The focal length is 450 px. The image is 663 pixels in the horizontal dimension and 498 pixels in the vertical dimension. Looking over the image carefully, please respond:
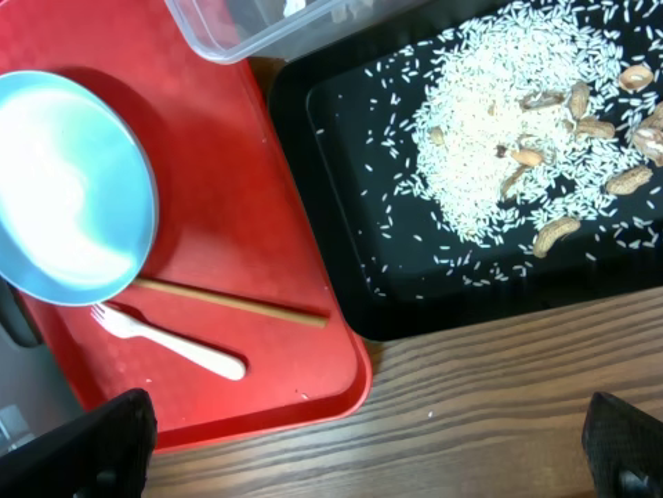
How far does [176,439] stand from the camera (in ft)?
1.425

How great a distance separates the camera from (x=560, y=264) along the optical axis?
0.284 meters

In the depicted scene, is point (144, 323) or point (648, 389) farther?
point (144, 323)

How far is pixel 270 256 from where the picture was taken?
0.353 m

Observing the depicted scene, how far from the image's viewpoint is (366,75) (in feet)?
0.951

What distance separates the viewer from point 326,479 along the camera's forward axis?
15.84 inches

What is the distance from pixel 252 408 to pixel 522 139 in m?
0.313

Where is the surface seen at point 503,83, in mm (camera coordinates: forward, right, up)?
(263, 105, 100)

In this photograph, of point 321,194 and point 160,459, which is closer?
point 321,194

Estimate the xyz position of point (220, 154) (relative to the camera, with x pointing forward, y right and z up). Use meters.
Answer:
(0.341, -0.082, 0.071)

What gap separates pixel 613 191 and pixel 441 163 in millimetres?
107

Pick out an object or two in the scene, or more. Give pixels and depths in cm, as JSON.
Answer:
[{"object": "table", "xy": [553, 388], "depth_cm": 31.2}]

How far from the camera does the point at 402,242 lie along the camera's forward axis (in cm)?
31.4

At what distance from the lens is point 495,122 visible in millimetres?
269

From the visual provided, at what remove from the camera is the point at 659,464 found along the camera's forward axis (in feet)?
0.219

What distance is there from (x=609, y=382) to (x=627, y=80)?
200mm

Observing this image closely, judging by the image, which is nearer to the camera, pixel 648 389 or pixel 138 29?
pixel 648 389

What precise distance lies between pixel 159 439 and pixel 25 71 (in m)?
0.335
